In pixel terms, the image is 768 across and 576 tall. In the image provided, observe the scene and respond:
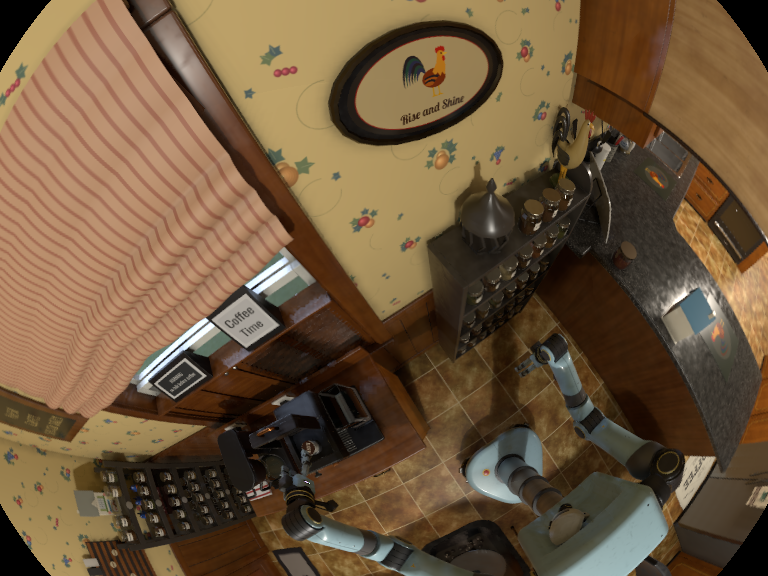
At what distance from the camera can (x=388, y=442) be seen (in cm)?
91.9

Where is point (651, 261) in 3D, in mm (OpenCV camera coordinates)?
(1384, -137, 869)

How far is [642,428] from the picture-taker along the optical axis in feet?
3.49

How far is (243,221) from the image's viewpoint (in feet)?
1.19

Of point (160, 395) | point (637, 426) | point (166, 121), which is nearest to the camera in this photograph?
point (166, 121)

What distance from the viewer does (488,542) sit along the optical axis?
1136 mm

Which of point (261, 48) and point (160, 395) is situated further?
point (160, 395)

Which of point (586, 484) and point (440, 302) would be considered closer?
point (586, 484)

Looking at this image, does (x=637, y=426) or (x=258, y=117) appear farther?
(x=637, y=426)

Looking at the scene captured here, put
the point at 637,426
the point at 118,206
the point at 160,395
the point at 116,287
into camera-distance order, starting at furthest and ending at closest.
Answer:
the point at 637,426 > the point at 160,395 > the point at 116,287 > the point at 118,206

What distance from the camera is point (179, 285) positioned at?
36.0 cm

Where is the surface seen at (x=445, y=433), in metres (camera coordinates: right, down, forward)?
(0.421, 0.995, 1.596)

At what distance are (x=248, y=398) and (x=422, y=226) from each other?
3.422ft

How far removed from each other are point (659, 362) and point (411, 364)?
1661 millimetres

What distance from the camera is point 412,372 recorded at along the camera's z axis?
1.84m

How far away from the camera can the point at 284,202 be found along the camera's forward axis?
0.43 metres

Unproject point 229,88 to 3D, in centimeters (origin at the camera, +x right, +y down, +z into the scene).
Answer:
(-21.3, -27.5, 24.9)

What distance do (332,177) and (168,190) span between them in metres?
0.29

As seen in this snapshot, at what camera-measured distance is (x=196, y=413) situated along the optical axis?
88.5 cm

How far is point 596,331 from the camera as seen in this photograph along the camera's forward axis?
1.33 m

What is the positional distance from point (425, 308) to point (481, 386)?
0.89 metres

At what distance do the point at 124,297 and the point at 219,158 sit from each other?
29.0 cm

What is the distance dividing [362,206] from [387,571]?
2357 millimetres
